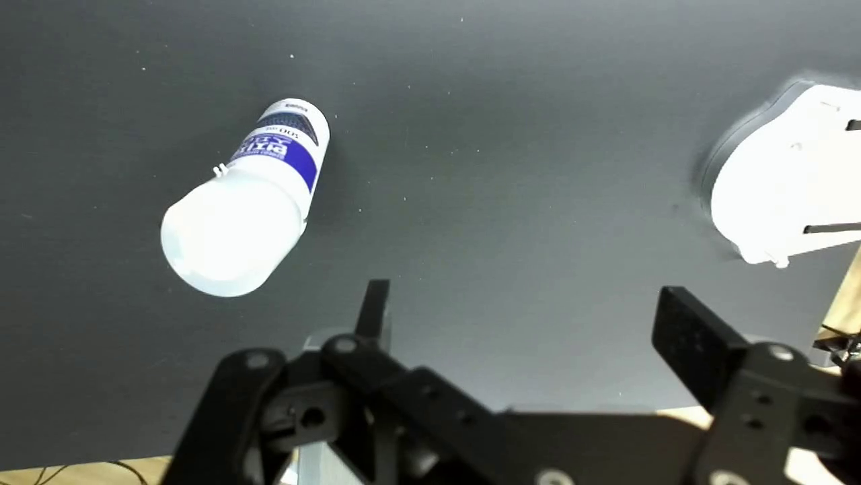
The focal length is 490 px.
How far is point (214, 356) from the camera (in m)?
0.578
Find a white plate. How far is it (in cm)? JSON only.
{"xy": [794, 168], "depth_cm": 49.3}
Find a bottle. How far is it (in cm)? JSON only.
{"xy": [276, 148], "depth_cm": 32.6}
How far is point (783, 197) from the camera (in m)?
0.508
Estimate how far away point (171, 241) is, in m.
0.257
